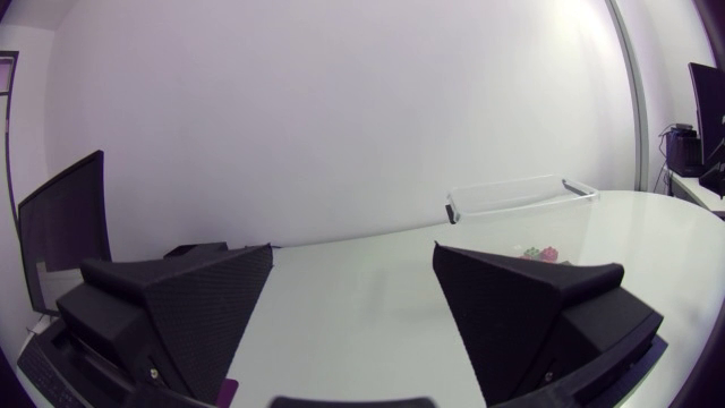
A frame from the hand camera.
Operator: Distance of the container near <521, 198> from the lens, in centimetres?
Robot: 47.4 cm
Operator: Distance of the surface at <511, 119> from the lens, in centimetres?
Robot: 73.9 cm
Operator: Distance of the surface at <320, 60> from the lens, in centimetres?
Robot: 72.4 cm
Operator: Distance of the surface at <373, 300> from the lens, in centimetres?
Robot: 47.4 cm
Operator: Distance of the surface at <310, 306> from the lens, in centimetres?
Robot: 48.7 cm
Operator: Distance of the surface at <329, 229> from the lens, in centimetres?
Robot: 82.8 cm
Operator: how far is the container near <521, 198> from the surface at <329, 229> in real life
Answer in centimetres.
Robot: 58.1 cm
